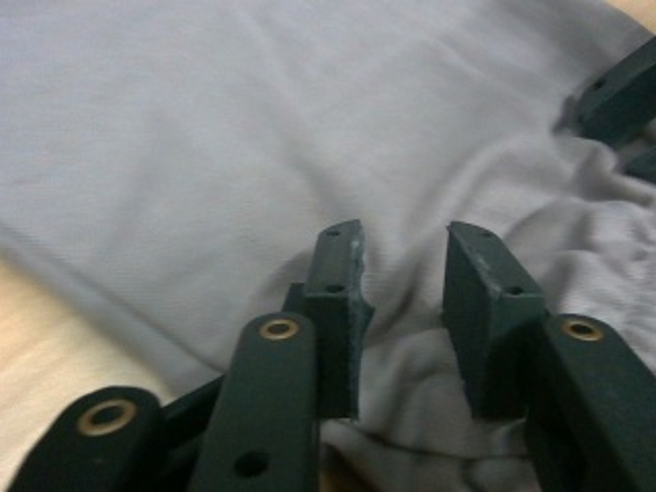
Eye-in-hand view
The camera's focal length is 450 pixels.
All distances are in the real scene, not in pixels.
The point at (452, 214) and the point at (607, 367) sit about 8.2 cm from each other.
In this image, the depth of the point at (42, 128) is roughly 13.2 cm.
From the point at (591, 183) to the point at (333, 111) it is 9.6 cm.
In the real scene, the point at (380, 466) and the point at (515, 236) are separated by 7.9 cm, point to point.
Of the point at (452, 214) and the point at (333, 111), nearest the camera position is the point at (452, 214).
